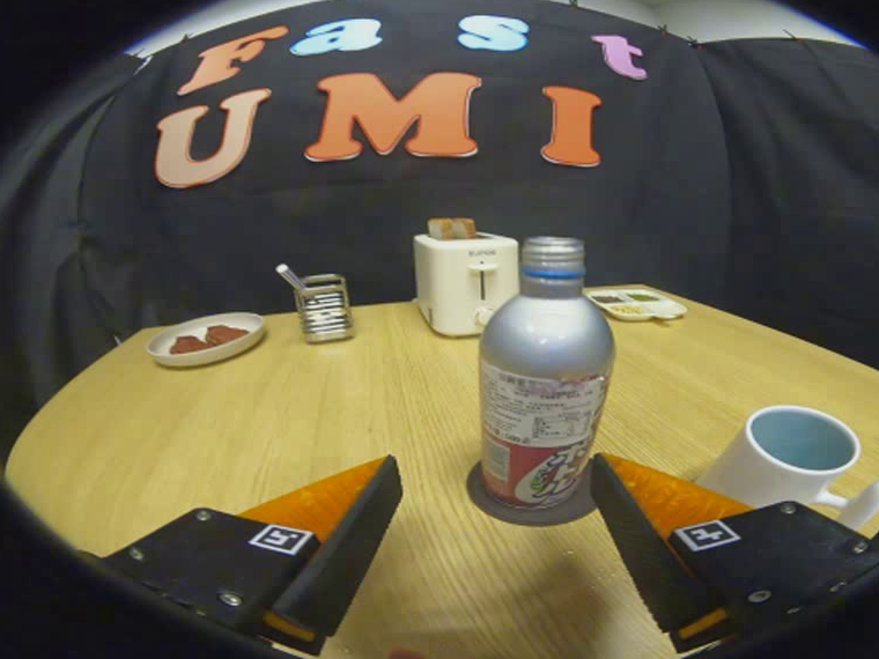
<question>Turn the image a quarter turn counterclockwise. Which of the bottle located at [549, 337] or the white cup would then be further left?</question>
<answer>the bottle</answer>
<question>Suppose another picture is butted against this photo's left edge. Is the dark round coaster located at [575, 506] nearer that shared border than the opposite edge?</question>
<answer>no</answer>
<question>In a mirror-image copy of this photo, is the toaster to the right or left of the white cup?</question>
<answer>right</answer>
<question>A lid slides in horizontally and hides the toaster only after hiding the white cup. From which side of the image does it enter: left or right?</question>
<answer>right</answer>
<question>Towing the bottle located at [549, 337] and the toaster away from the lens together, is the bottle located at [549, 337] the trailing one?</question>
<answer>yes</answer>
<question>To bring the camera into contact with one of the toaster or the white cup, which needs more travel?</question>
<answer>the toaster</answer>
